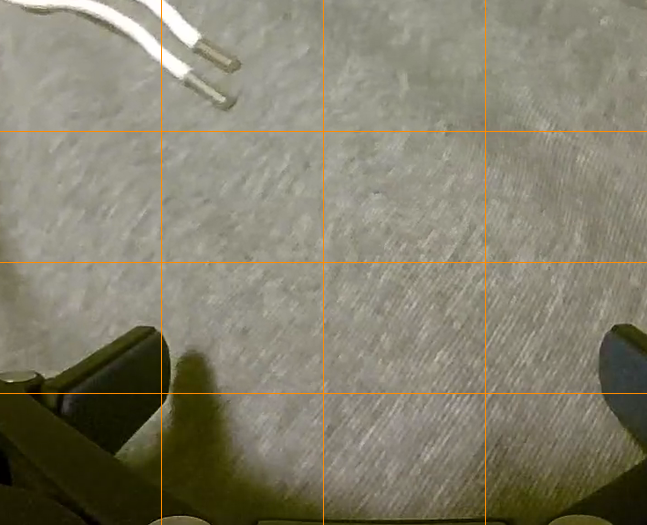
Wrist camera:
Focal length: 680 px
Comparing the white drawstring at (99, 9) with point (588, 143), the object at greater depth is the white drawstring at (99, 9).
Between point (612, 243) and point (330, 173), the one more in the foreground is point (612, 243).
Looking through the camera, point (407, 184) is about 18 cm away.
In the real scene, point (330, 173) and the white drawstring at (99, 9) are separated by 15 cm, point to point.
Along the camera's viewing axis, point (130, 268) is 19 cm out.
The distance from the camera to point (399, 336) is 16 cm.
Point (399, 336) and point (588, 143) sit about 7 cm from each other.
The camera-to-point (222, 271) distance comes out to 18 cm.
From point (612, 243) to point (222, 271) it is 10 cm.
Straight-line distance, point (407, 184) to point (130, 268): 8 cm.
